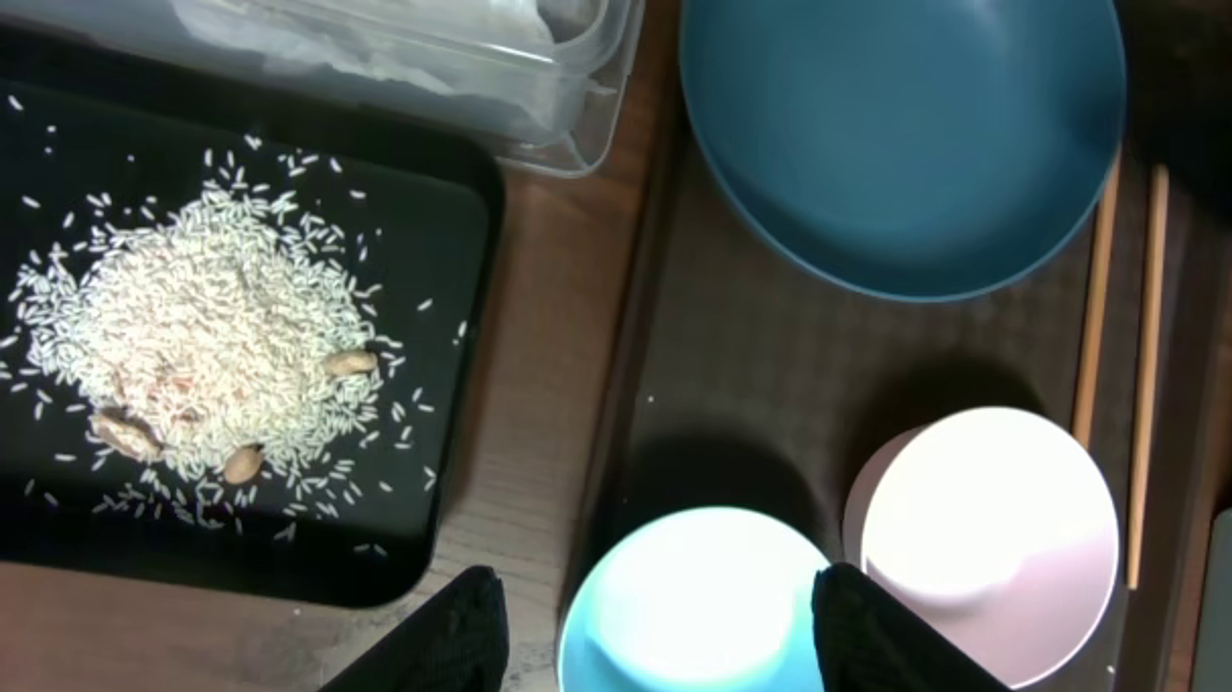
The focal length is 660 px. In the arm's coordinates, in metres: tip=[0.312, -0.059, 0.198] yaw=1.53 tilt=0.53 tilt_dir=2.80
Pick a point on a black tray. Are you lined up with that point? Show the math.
Black tray: at (137, 112)
Where the gripper would land: (574, 461)
Offset right in the picture ≈ -0.185 m
Offset up in the picture ≈ 0.146 m
Picture right, in the arm's axes = (cos(yaw), sin(yaw)) = (cos(1.53), sin(1.53)) = (0.041, 0.999)
Picture up, in the arm's axes = (-sin(yaw), cos(yaw)) = (-0.999, 0.041)
Move = offset right × picture right + offset up × picture up = -0.185 × (0.041, 0.999) + 0.146 × (-0.999, 0.041) = (-0.153, -0.179) m
Target = tip + move = (0.312, -0.059) + (-0.153, -0.179) = (0.159, -0.238) m
Distance to move = √((-0.153)² + (-0.179)²) = 0.235 m
Lined up (within 0.02 m)? 0.235 ≥ 0.02, so no
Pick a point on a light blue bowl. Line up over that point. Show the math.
Light blue bowl: at (687, 648)
Where the gripper would land: (574, 461)
Offset right in the picture ≈ 0.051 m
Offset up in the picture ≈ -0.084 m
Picture right, in the arm's axes = (cos(yaw), sin(yaw)) = (cos(1.53), sin(1.53)) = (0.041, 0.999)
Picture up, in the arm's axes = (-sin(yaw), cos(yaw)) = (-0.999, 0.041)
Move = offset right × picture right + offset up × picture up = 0.051 × (0.041, 0.999) + (-0.084) × (-0.999, 0.041) = (0.086, 0.048) m
Target = tip + move = (0.312, -0.059) + (0.086, 0.048) = (0.398, -0.011) m
Distance to move = √(0.086² + 0.048²) = 0.098 m
Lined up already (within 0.02 m)? 0.098 ≥ 0.02, so no
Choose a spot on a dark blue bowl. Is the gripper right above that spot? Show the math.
Dark blue bowl: at (908, 120)
Where the gripper would land: (574, 461)
Offset right in the picture ≈ 0.161 m
Offset up in the picture ≈ 0.168 m
Picture right, in the arm's axes = (cos(yaw), sin(yaw)) = (cos(1.53), sin(1.53)) = (0.041, 0.999)
Picture up, in the arm's axes = (-sin(yaw), cos(yaw)) = (-0.999, 0.041)
Move = offset right × picture right + offset up × picture up = 0.161 × (0.041, 0.999) + 0.168 × (-0.999, 0.041) = (-0.161, 0.168) m
Target = tip + move = (0.312, -0.059) + (-0.161, 0.168) = (0.151, 0.109) m
Distance to move = √((-0.161)² + 0.168²) = 0.233 m
Lined up (within 0.02 m)? 0.233 ≥ 0.02, so no
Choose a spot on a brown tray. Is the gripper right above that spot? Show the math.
Brown tray: at (778, 368)
Where the gripper would land: (574, 461)
Offset right in the picture ≈ 0.095 m
Offset up in the picture ≈ 0.044 m
Picture right, in the arm's axes = (cos(yaw), sin(yaw)) = (cos(1.53), sin(1.53)) = (0.041, 0.999)
Picture up, in the arm's axes = (-sin(yaw), cos(yaw)) = (-0.999, 0.041)
Move = offset right × picture right + offset up × picture up = 0.095 × (0.041, 0.999) + 0.044 × (-0.999, 0.041) = (-0.040, 0.097) m
Target = tip + move = (0.312, -0.059) + (-0.040, 0.097) = (0.272, 0.038) m
Distance to move = √((-0.040)² + 0.097²) = 0.105 m
Lined up (within 0.02 m)? 0.105 ≥ 0.02, so no
